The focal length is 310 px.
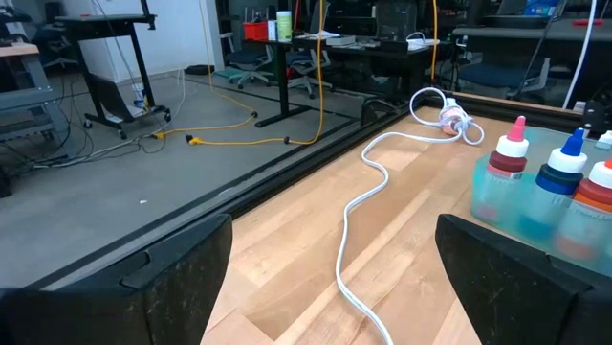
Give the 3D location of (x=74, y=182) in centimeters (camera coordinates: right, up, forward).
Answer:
(-153.8, -3.9, 200.9)

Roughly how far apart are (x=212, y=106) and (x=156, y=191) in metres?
1.72

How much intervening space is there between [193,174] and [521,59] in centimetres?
186.2

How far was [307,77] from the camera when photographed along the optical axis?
3.62m

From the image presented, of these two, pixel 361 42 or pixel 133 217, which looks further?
pixel 361 42

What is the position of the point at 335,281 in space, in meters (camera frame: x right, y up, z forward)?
(0.025, -0.099, 0.294)

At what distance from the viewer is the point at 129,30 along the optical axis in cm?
246.5

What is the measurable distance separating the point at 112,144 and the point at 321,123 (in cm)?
181.2

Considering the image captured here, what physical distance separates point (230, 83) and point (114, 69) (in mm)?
1385

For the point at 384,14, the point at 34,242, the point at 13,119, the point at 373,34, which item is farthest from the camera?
the point at 373,34

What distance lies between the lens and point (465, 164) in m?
0.49

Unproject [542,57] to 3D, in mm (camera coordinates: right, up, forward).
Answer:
(661, 337, 865)

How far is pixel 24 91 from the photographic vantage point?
6.513ft

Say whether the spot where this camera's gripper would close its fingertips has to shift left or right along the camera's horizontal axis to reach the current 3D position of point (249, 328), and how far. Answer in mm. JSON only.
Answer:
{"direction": "left", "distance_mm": 59}

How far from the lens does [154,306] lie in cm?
6.3

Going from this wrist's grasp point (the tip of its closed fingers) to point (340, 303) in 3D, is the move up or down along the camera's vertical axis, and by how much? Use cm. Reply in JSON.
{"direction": "down", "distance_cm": 9.2}

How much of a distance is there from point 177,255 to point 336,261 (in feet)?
0.86

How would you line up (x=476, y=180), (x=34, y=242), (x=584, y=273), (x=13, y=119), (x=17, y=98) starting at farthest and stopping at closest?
(x=13, y=119) → (x=17, y=98) → (x=34, y=242) → (x=476, y=180) → (x=584, y=273)

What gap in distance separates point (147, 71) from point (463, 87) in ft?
12.93

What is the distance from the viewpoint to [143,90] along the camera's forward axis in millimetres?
2915

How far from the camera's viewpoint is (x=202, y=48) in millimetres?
4528

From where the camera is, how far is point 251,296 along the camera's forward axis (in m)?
0.28

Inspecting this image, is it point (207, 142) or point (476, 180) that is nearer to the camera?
point (476, 180)

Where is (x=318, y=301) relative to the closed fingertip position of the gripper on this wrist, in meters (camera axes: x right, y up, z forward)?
(-0.001, -0.092, 0.165)

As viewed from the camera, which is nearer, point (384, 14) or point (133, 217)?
point (133, 217)

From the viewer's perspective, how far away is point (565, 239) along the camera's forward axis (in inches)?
11.89

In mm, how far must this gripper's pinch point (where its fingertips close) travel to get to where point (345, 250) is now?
231
